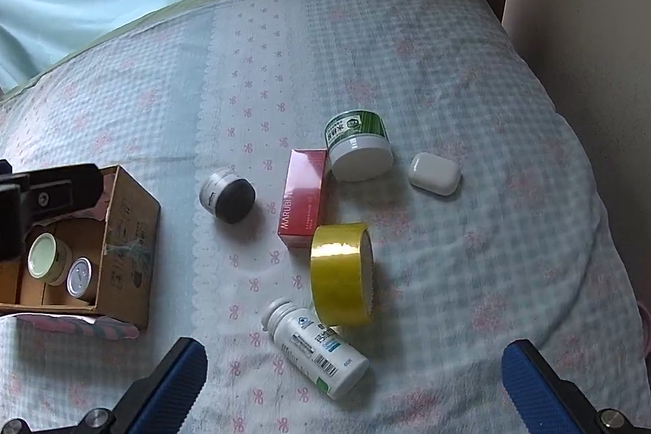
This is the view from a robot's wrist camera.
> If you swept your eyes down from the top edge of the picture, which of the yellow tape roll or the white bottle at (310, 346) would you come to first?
The yellow tape roll
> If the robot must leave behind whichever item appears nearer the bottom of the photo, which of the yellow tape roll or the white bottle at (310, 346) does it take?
The yellow tape roll
